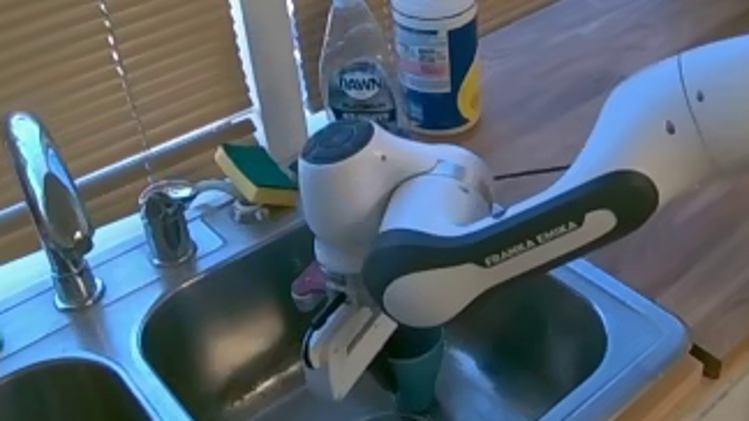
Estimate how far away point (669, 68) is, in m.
0.767
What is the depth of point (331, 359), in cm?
88.2
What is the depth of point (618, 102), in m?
0.774
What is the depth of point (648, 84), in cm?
76.6
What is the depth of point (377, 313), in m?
0.944
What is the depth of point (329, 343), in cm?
87.6
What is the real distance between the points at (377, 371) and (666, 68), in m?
0.482
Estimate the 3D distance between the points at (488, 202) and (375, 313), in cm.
19.0
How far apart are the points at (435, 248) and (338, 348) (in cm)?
20.3
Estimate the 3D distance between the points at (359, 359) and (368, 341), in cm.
2.0
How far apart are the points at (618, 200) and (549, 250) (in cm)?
7.3
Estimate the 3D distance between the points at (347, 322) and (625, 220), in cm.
31.4
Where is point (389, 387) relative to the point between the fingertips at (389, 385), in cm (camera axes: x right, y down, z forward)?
0.2, -0.3, -1.6
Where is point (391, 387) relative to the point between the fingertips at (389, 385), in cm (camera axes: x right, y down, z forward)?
0.5, -0.3, -1.6
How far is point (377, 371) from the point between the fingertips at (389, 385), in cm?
4.3
